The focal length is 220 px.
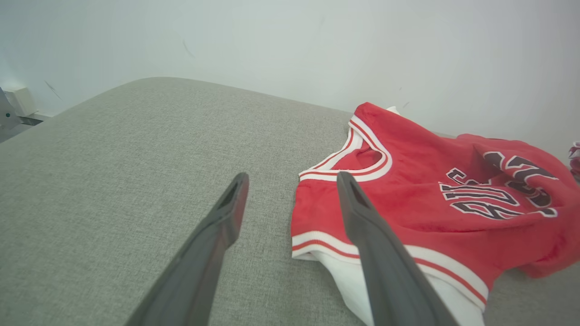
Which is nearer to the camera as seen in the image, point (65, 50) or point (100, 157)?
point (100, 157)

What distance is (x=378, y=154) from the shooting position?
26.9 cm

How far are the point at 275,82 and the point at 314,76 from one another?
0.333ft

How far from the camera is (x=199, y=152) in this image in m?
0.24

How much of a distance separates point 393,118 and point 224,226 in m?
0.28

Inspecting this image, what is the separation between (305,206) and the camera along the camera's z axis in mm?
188

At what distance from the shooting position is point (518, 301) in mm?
170

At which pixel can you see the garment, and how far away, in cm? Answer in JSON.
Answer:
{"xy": [421, 199], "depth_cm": 20.5}

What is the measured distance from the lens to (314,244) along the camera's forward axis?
15.3cm

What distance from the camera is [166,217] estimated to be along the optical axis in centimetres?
17.6

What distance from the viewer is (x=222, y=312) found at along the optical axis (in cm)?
13.8

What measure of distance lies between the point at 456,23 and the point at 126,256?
699 mm

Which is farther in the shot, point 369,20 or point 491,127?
point 491,127

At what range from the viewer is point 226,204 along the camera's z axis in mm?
87

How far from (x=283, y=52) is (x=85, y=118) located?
0.42 m

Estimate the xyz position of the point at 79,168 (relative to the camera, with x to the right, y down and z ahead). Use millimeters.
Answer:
(-200, -5, 198)

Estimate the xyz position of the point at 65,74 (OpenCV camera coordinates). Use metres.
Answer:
(-0.641, -0.285, 0.579)

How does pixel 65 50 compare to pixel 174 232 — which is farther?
pixel 65 50
